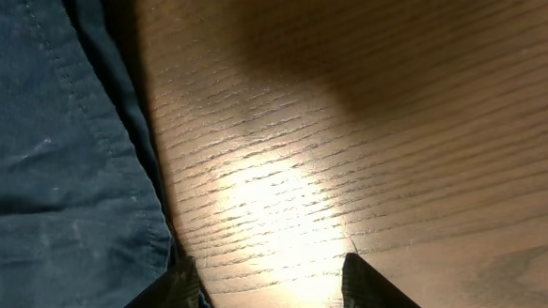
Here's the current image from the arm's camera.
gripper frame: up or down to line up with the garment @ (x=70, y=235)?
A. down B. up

A

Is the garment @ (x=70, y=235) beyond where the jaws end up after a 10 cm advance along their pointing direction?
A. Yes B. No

B

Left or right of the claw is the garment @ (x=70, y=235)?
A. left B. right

A

